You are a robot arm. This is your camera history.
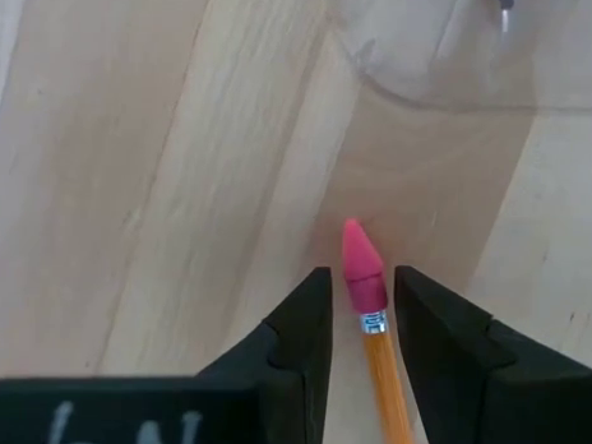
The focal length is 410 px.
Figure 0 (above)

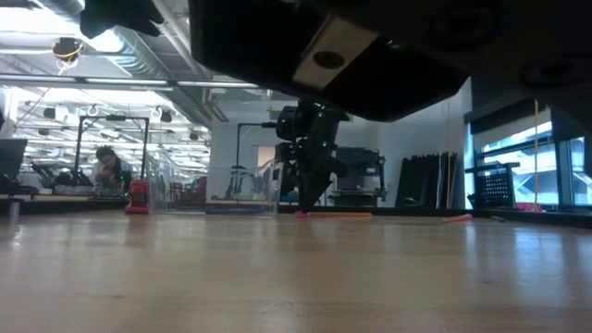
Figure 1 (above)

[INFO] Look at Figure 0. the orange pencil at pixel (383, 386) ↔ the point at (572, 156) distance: 0.08 meters.
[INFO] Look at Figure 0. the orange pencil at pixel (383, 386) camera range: 0.11 meters.
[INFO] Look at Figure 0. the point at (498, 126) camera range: 0.11 meters.
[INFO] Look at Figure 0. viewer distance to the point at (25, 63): 0.12 meters.
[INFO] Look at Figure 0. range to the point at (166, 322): 0.12 meters.
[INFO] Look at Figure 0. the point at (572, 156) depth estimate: 0.11 meters.
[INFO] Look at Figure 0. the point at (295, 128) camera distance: 0.11 meters.
